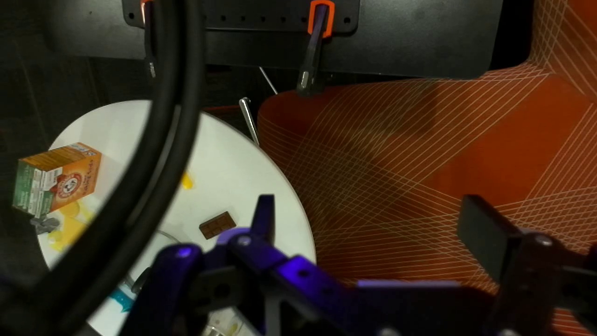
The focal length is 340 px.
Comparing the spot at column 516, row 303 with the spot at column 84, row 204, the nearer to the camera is the spot at column 516, row 303.
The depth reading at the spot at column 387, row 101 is 816 millimetres.
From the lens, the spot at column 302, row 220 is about 613 millimetres away.
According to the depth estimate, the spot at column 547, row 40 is 719 millimetres from the camera.
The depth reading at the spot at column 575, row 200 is 784 millimetres.
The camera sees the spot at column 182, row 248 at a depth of 106 millimetres.
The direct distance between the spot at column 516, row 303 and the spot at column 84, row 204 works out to 770 millimetres.
